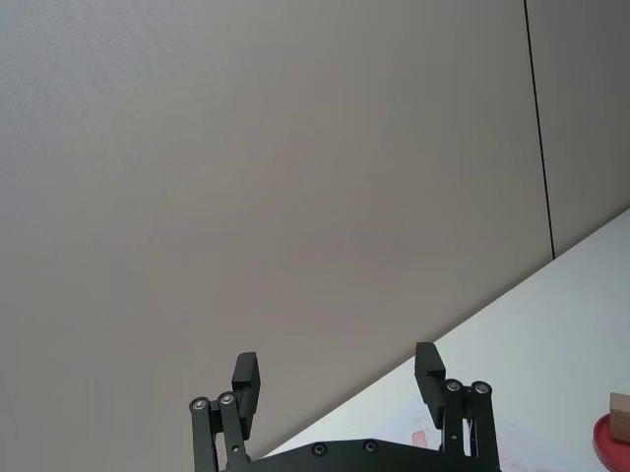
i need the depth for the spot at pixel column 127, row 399 approx. 30.3 cm
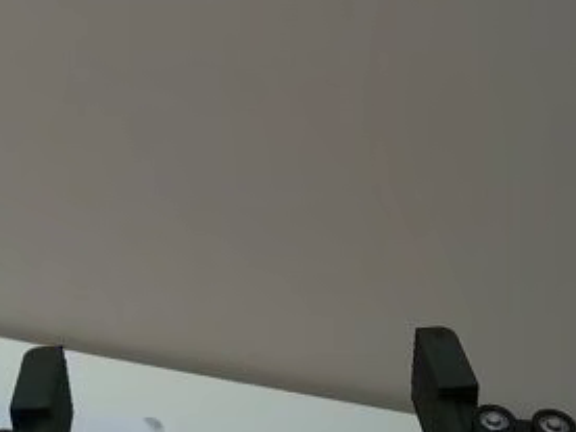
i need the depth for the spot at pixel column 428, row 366 approx. 16.2 cm
